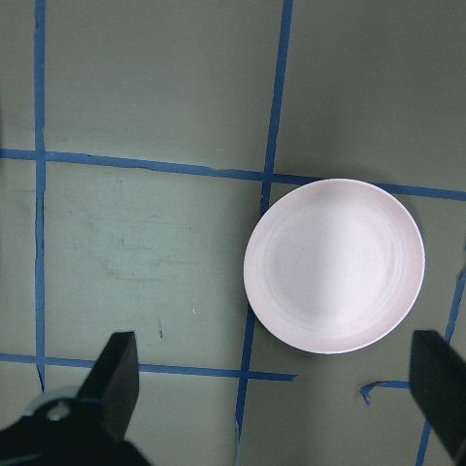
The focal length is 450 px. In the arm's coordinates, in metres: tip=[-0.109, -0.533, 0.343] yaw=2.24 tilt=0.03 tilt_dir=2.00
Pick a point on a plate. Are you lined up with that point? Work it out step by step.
Plate: at (334, 262)
Where the gripper would land: (248, 199)
Error right in the image ~ 0.096 m
Error up in the image ~ -0.075 m
Image right, in the arm's axes = (cos(yaw), sin(yaw)) = (cos(2.24), sin(2.24)) = (-0.620, 0.784)
Image up, in the arm's axes = (-sin(yaw), cos(yaw)) = (-0.784, -0.620)
Move = error right * image right + error up * image up = 0.096 * (-0.620, 0.784) + (-0.075) * (-0.784, -0.620) = (-0.001, 0.122) m
Target = tip + move = (-0.109, -0.533) + (-0.001, 0.122) = (-0.110, -0.411) m
Length of the move = sqrt((-0.001)**2 + 0.122**2) = 0.122 m
Lined up (within 0.02 m)? 0.122 >= 0.02, so no
